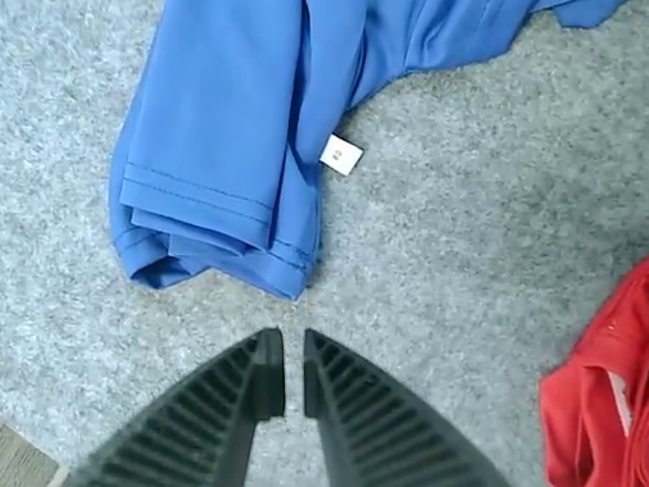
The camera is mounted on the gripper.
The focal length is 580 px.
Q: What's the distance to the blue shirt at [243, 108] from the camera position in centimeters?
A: 20.3
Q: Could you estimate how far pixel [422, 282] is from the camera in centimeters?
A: 22.6
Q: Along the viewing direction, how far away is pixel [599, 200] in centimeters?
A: 22.8
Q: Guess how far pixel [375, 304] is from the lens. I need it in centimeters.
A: 22.7
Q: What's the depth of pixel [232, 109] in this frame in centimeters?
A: 20.3
